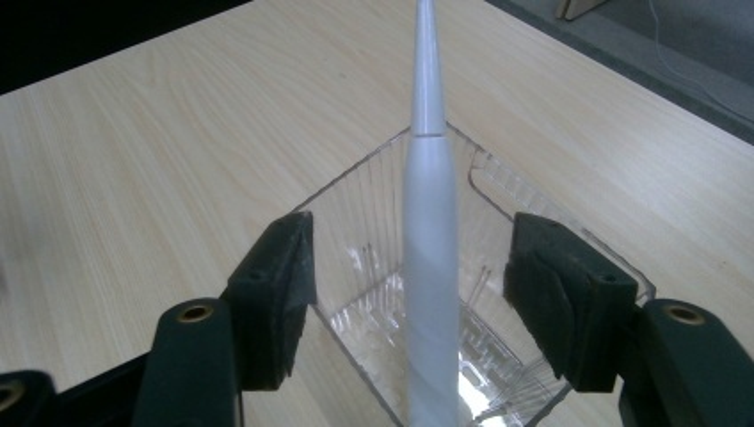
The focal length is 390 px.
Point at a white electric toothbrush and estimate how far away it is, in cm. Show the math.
Position in the image: (431, 209)
Opposite edges: (402, 214), (456, 212)
Size in the image = sqrt((456 - 402)**2 + (214 - 212)**2) = 54 px
Physical size ~ 2.1 cm
Distance from the camera = focal length * physical size / size in the image = 390 * 2.1 / 54 = 15.2 cm
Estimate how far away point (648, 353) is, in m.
0.064
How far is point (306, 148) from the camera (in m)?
0.322
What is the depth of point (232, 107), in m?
0.353
